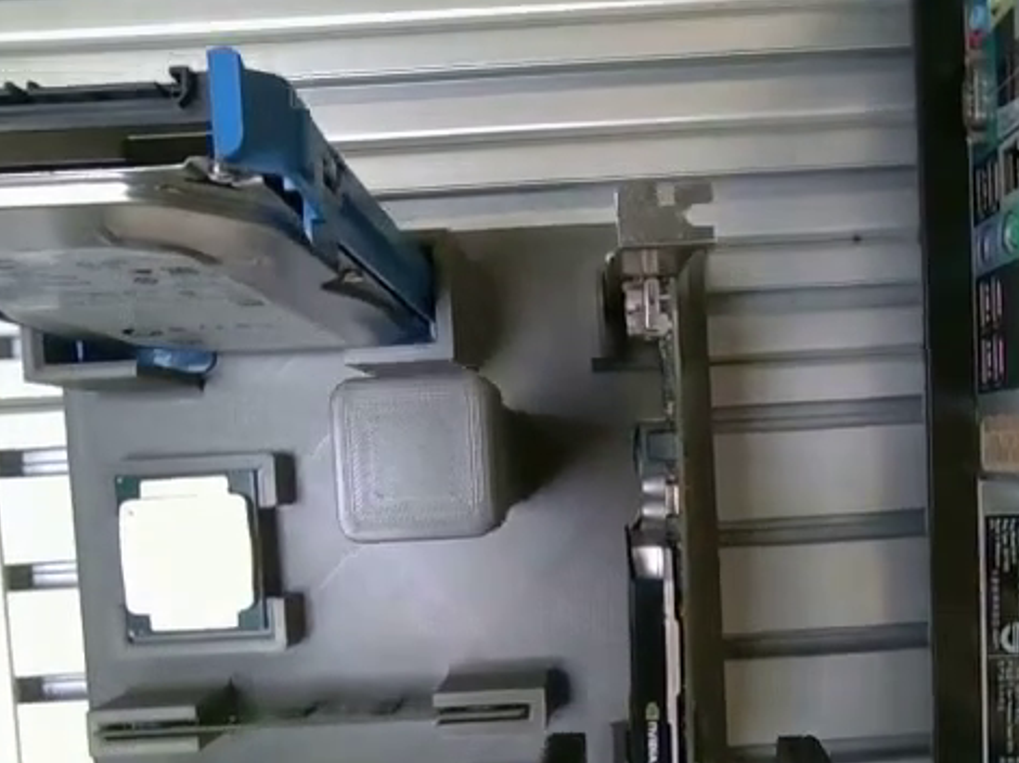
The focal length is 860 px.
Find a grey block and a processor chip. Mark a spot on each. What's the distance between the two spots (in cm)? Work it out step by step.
Grey block: at (417, 458), depth: about 14.8 cm
Processor chip: at (189, 566), depth: about 27.3 cm
Gap across the image: about 10.7 cm
Depth gap = 27.3 - 14.8 = 12.5 cm
Distance = sqrt(gap across the image^2 + depth gap^2) = sqrt(10.7^2 + 12.5^2) = 16.5 cm
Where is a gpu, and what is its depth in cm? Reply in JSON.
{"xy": [662, 616], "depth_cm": 21.5}
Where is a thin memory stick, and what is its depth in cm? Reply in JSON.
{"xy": [321, 712], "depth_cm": 28.5}
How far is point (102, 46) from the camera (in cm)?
28.6
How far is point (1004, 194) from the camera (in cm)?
24.7
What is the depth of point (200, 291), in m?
0.198
